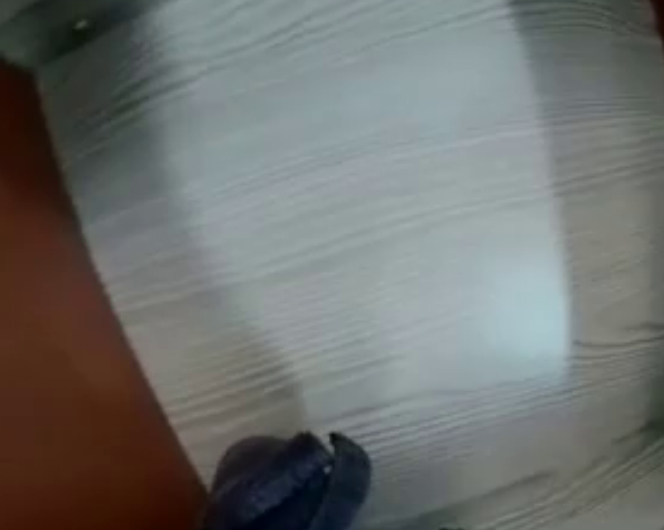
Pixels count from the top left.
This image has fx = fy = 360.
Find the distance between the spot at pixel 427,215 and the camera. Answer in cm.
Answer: 14 cm
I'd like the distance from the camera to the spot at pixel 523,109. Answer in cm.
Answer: 13 cm
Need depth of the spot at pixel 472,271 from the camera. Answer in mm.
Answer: 139 mm
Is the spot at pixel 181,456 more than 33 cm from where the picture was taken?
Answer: no
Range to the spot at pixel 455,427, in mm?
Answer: 147 mm
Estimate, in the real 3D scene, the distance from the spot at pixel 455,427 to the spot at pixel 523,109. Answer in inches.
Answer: 5 in
